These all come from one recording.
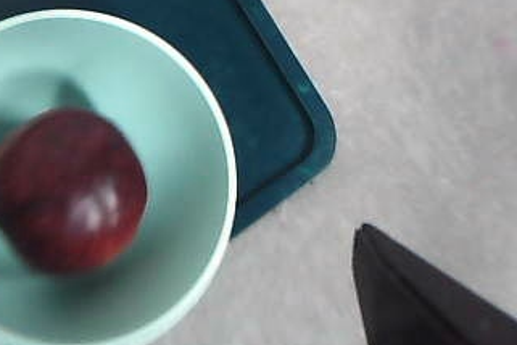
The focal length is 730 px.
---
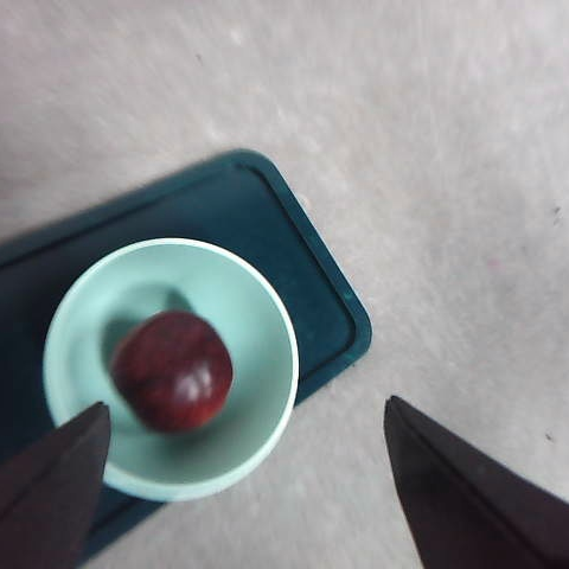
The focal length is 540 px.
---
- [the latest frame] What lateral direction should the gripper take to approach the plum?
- Left.
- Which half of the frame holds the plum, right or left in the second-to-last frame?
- Left.
